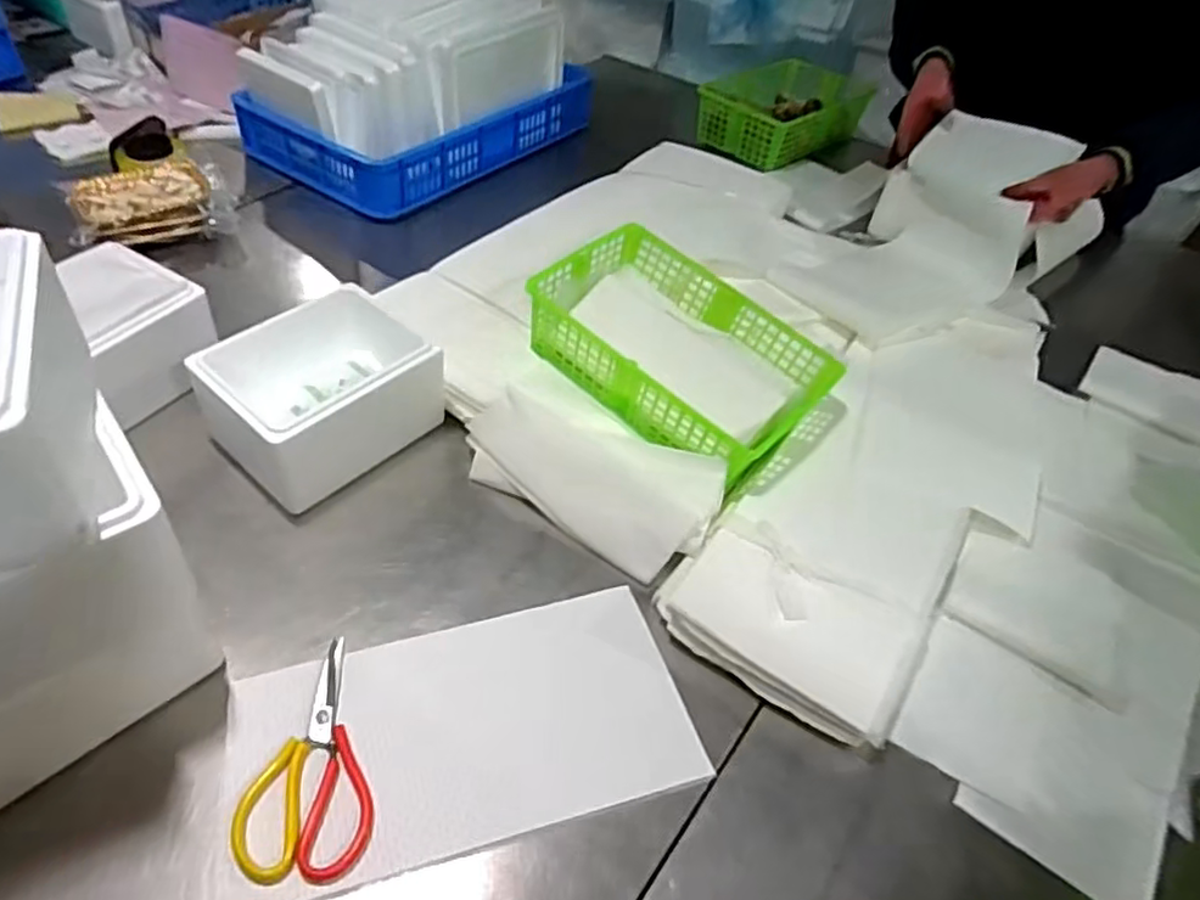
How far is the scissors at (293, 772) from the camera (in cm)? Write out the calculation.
Edges: (344, 655), (230, 849)
Physical size across the view ~ 19.3 cm
Apparent size = sqrt((344 - 230)**2 + (849 - 655)**2) = 225 px
Focal length ~ 750 px
Distance = focal length * physical size / apparent size = 750 * 19.3 / 225 = 64.3 cm
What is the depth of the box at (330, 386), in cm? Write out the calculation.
Edges: (222, 450), (411, 329)
Physical size across the view ~ 26.1 cm
Apparent size = sqrt((411 - 222)**2 + (450 - 329)**2) = 224 px
Distance = focal length * physical size / apparent size = 750 * 26.1 / 224 = 87.4 cm
